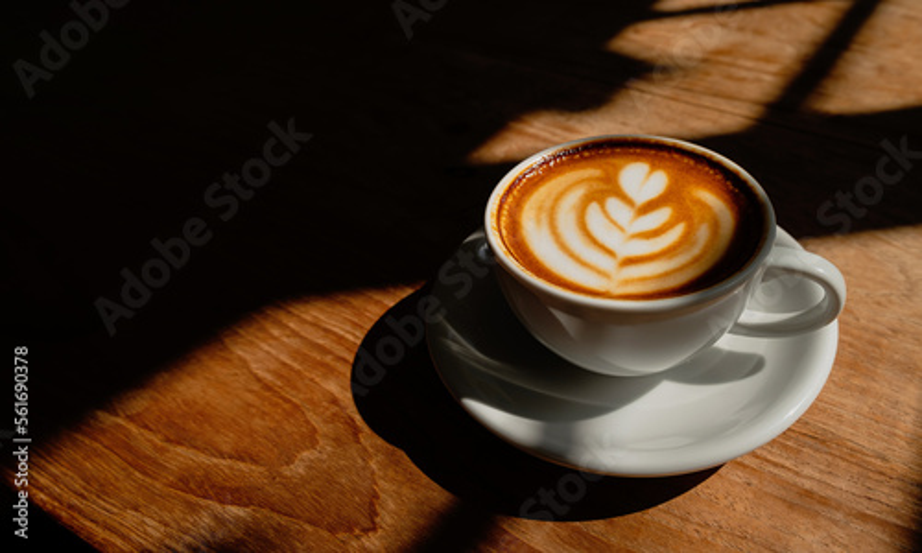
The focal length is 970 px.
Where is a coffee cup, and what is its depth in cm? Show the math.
Location: (644, 253)
Endpoints: (485, 227), (843, 286)
Apparent size = √((843 - 485)² + (286 - 227)²) = 363 px
Actual size ≈ 12.9 cm
Depth = focal length × actual size / apparent size = 970 × 12.9 / 363 = 34.5 cm
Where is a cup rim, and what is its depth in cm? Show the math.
Location: (609, 301)
Endpoints: (487, 227), (775, 235)
Apparent size = √((775 - 487)² + (235 - 227)²) = 288 px
Actual size ≈ 9.4 cm
Depth = focal length × actual size / apparent size = 970 × 9.4 / 288 = 31.7 cm
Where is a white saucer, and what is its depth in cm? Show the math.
Location: (618, 406)
Endpoints: (434, 358), (803, 410)
Apparent size = √((803 - 434)² + (410 - 358)²) = 373 px
Actual size ≈ 12.7 cm
Depth = focal length × actual size / apparent size = 970 × 12.7 / 373 = 33.0 cm
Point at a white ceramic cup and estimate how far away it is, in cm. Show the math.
Location: (666, 316)
Endpoints: (508, 297), (843, 294)
Apparent size = √((843 - 508)² + (297 - 294)²) = 335 px
Actual size ≈ 11.1 cm
Depth = focal length × actual size / apparent size = 970 × 11.1 / 335 = 32.1 cm
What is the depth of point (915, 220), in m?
0.408
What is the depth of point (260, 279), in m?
0.402
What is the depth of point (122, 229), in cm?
43.1
